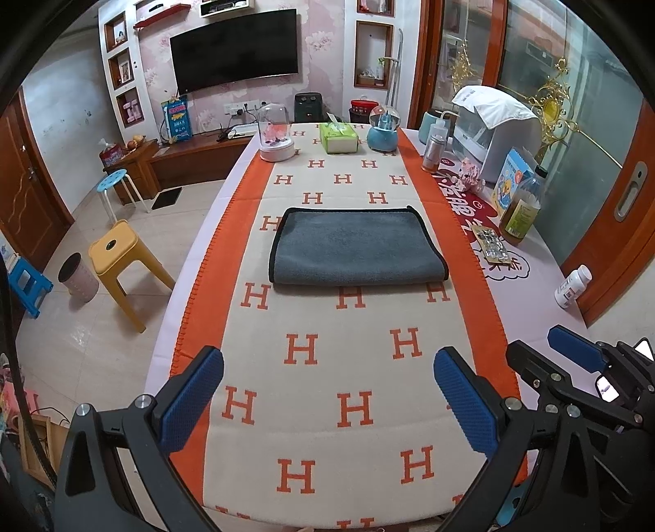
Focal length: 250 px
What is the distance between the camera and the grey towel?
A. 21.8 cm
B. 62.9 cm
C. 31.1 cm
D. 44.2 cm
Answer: D
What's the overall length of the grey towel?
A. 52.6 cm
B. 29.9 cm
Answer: B
